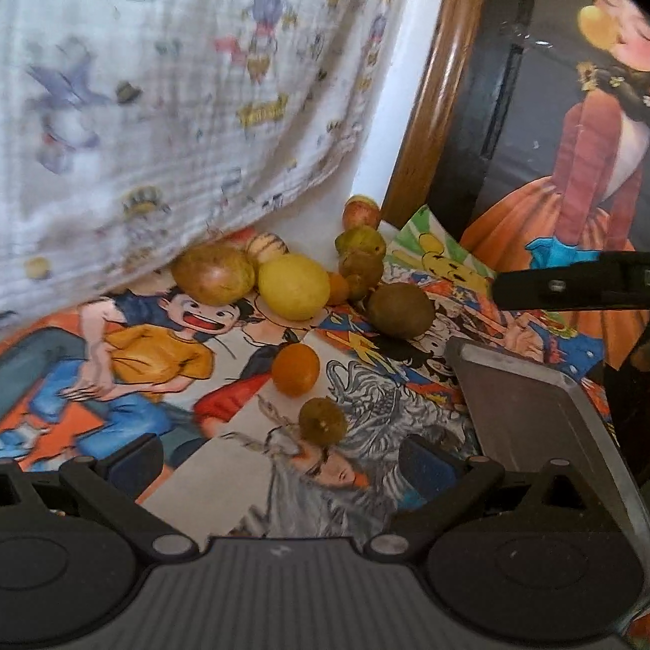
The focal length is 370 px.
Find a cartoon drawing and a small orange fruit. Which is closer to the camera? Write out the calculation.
Cartoon drawing: pixel (68, 132), depth ≈ 14.4 cm
Small orange fruit: pixel (296, 366), depth ≈ 22.9 cm
Compare the depths: 14.4 < 22.9
Closer to the camera: cartoon drawing
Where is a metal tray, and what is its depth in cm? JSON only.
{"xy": [532, 414], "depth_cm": 28.8}
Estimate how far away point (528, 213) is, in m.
0.686
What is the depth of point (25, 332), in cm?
20.7
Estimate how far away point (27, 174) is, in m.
0.137
